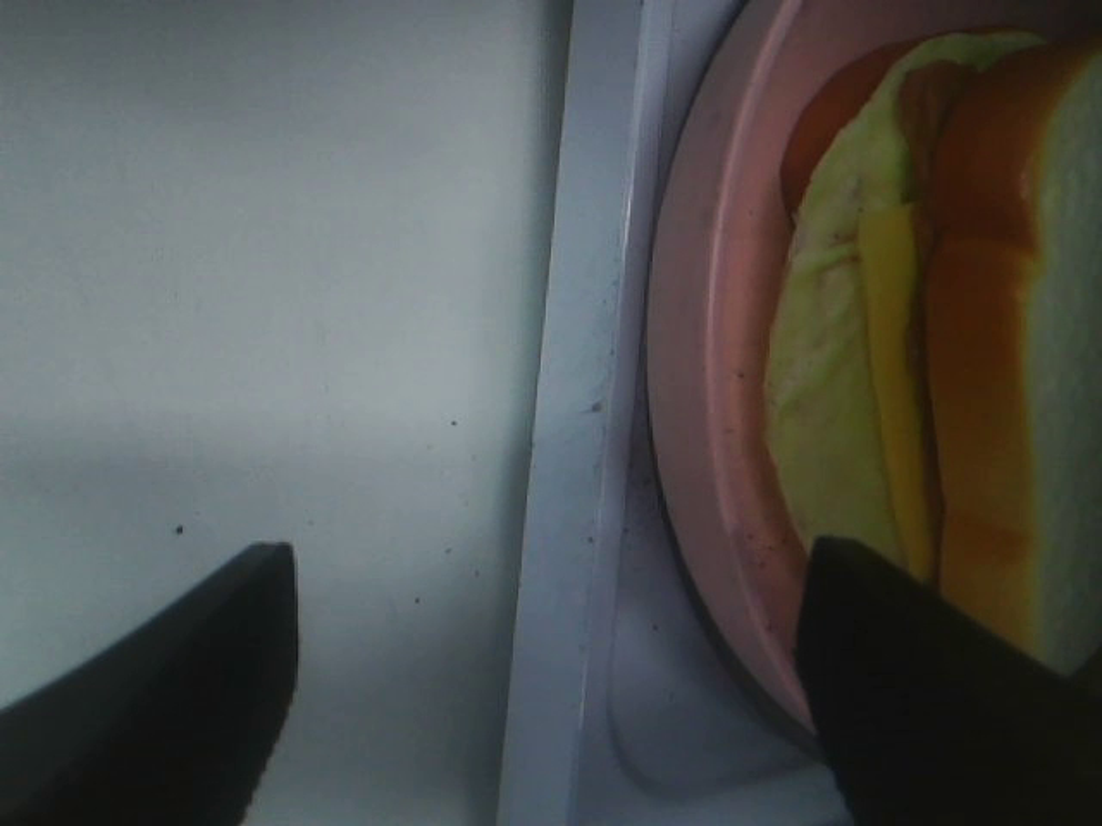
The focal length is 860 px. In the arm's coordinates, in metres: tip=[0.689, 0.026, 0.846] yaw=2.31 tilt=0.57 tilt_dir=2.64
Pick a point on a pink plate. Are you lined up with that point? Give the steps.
Pink plate: pixel (705, 432)
Going straight down, the gripper lands at: (330, 448)
Offset right in the image: about 0.052 m
Offset up in the image: about 0.012 m
Image right, in the arm's axes = (cos(yaw), sin(yaw)) = (cos(2.31), sin(2.31)) = (-0.674, 0.739)
Image up, in the arm's axes = (-sin(yaw), cos(yaw)) = (-0.739, -0.674)
Move = offset right * image right + offset up * image up = 0.052 * (-0.674, 0.739) + 0.012 * (-0.739, -0.674) = (-0.044, 0.030) m
Target = tip + move = (0.689, 0.026) + (-0.044, 0.030) = (0.645, 0.056) m
Distance to move = sqrt((-0.044)^2 + 0.030^2) = 0.053 m
Lined up (within 0.02 m)? 0.053 >= 0.02, so no
